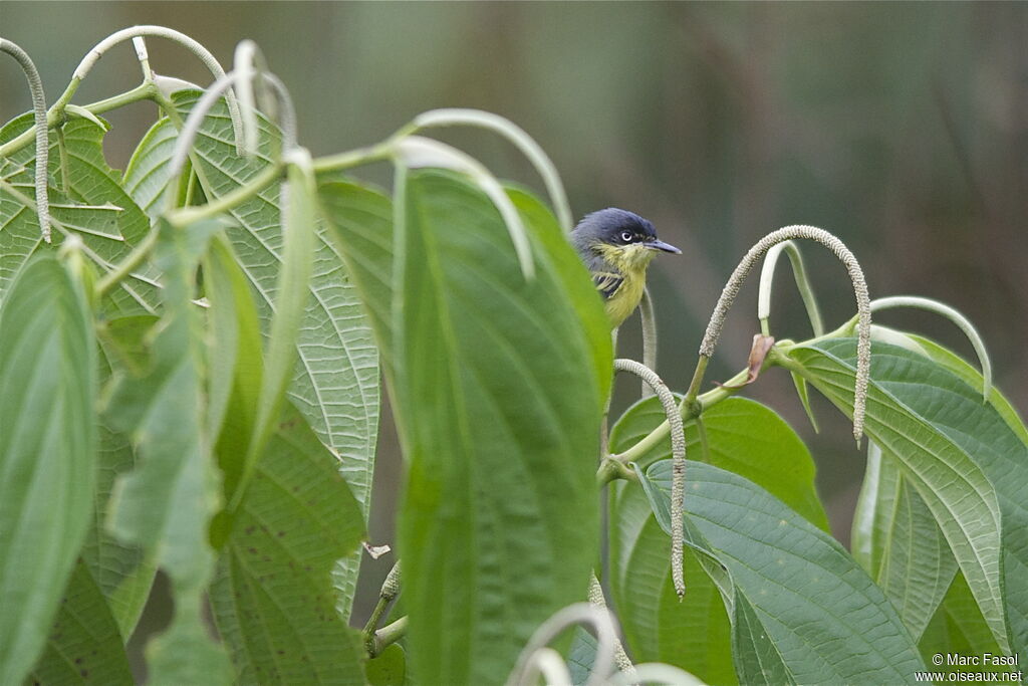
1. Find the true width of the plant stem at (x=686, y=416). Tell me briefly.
Somewhere near 0.5 cm.
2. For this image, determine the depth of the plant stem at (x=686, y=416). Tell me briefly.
49.3 cm.
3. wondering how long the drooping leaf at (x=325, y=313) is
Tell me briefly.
Maybe 14.5 cm.
